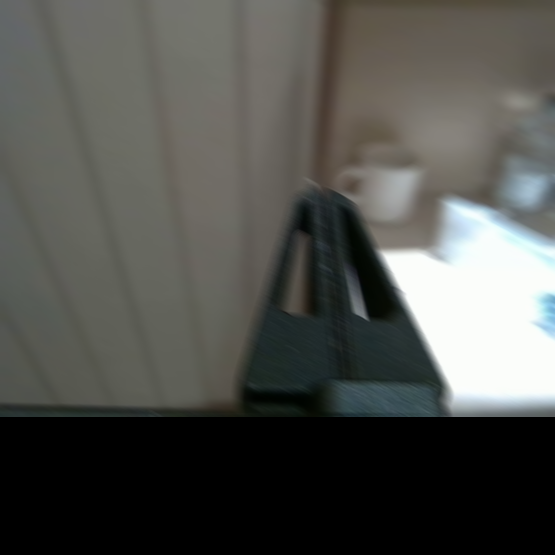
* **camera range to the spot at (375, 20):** 482 millimetres.
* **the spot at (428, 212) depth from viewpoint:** 592 millimetres.
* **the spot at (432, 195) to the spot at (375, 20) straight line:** 300 millimetres.
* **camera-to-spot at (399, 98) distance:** 554 millimetres.
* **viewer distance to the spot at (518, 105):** 567 millimetres.
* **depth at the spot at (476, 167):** 632 millimetres.
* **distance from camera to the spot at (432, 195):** 631 millimetres.
